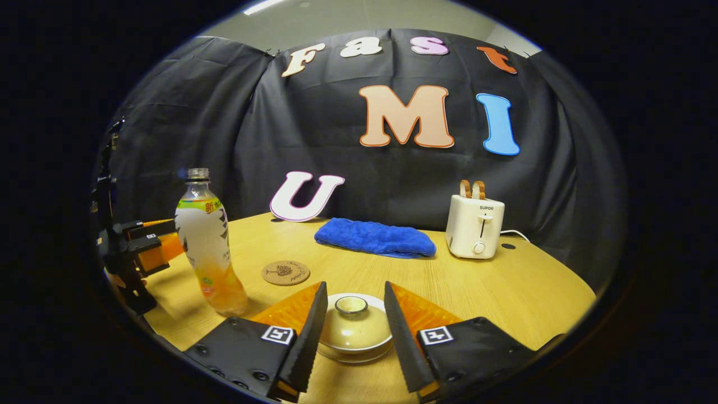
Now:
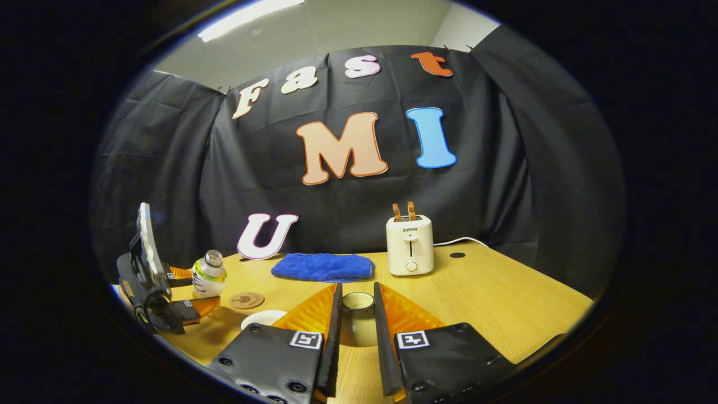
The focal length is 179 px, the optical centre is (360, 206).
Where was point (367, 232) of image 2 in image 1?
[421, 207]
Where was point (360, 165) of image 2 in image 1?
[426, 135]
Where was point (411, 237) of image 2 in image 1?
[486, 216]
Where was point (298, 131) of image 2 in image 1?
[361, 91]
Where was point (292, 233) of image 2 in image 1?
[335, 197]
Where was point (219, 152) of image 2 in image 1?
[263, 107]
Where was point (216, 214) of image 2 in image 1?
[249, 170]
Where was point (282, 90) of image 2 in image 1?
[342, 54]
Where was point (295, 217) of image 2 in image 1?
[341, 180]
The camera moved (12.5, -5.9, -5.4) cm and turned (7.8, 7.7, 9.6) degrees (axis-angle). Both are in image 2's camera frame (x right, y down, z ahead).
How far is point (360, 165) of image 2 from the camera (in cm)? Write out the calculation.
Same point in image 1: (426, 135)
Lens distortion: too large to triangulate
Depth ≈ 74.8 cm
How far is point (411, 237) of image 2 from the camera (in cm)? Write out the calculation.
Same point in image 1: (486, 216)
Lens distortion: too large to triangulate
Depth ≈ 43.6 cm
